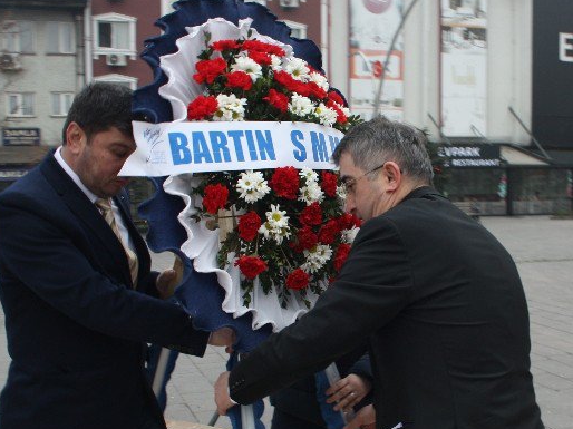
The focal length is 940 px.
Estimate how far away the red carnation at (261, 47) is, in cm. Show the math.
Endpoints: (243, 48), (283, 49)
Actual size: about 13.4 cm
Size in the image = sqrt((283 - 243)^2 + (49 - 48)^2) = 40 px
Distance = focal length * actual size / size in the image = 940 * 13.4 / 40 = 314.9 cm
